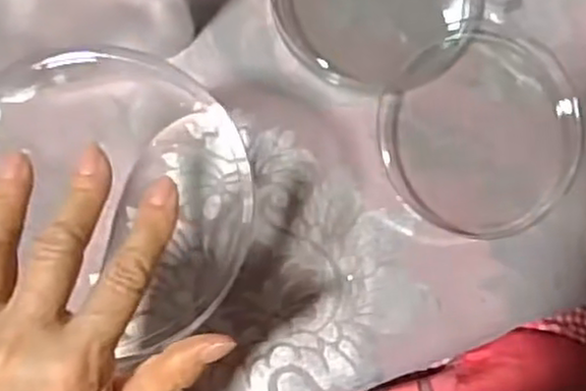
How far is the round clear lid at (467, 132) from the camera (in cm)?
44.0
